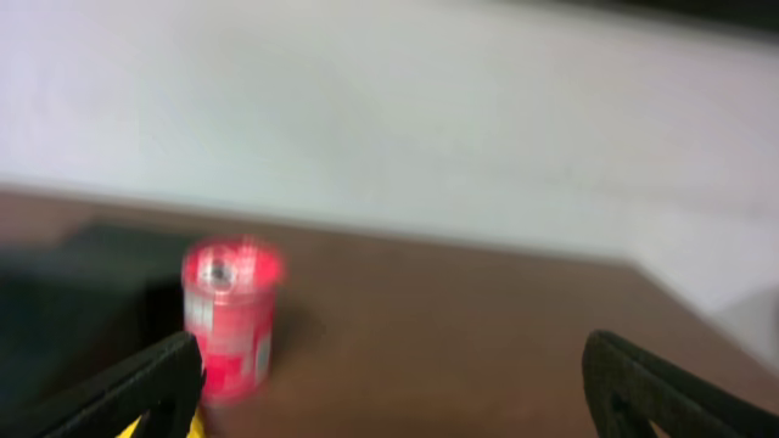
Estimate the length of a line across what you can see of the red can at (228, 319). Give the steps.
Physical size ~ 6.2 cm
Opposite edges: (185, 319), (272, 319)
Size in the image = 272 - 185 = 87 px
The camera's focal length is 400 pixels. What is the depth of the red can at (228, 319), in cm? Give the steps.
Distance from the camera = focal length * physical size / size in the image = 400 * 6.2 / 87 = 28.5 cm
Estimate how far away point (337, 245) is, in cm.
57.9
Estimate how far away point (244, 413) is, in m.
0.301
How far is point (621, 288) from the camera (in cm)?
60.0
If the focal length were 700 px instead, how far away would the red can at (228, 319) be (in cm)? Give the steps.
Distance from the camera = focal length * physical size / size in the image = 700 * 6.2 / 87 = 49.9 cm
